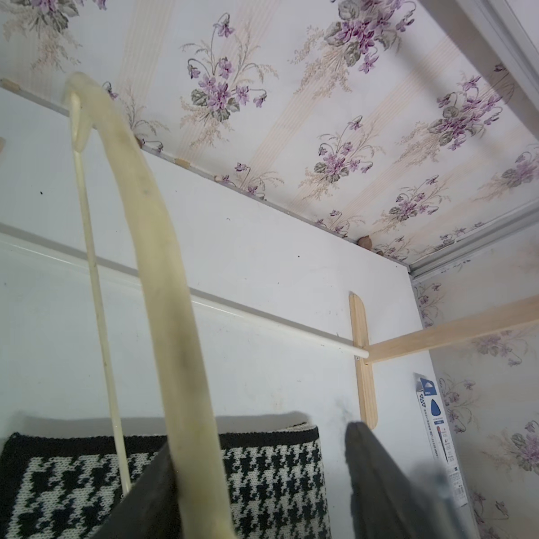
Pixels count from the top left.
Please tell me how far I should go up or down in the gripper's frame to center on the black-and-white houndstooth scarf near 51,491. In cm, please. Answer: Shift 17.6 cm down.
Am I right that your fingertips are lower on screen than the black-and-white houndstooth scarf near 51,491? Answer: No.
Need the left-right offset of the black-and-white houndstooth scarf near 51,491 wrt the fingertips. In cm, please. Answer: 18.2 cm to the left or so.
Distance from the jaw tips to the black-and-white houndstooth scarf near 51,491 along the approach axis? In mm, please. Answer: The black-and-white houndstooth scarf near 51,491: 80 mm.
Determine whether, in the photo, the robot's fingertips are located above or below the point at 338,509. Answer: The robot's fingertips appear above the point at 338,509 in the photo.
